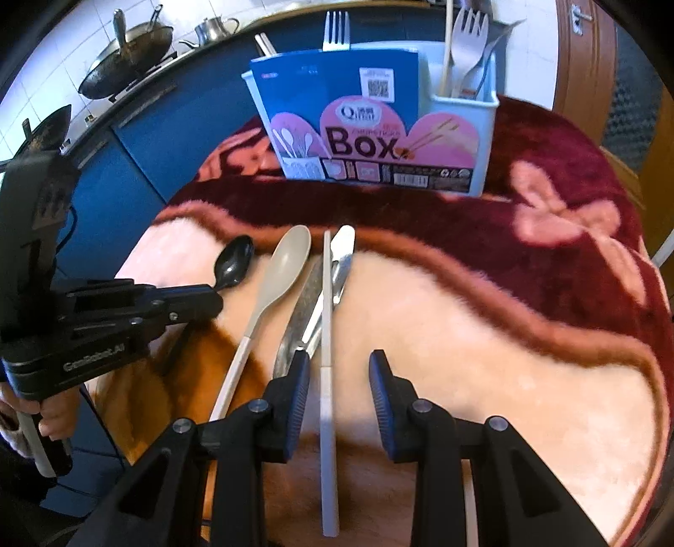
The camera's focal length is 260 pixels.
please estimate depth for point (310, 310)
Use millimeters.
144
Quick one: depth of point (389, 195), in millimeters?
182
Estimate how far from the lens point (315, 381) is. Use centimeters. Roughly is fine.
13
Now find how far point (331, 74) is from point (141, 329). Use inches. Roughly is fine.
7
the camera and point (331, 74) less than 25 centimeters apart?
Yes.
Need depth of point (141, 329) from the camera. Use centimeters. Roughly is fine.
9
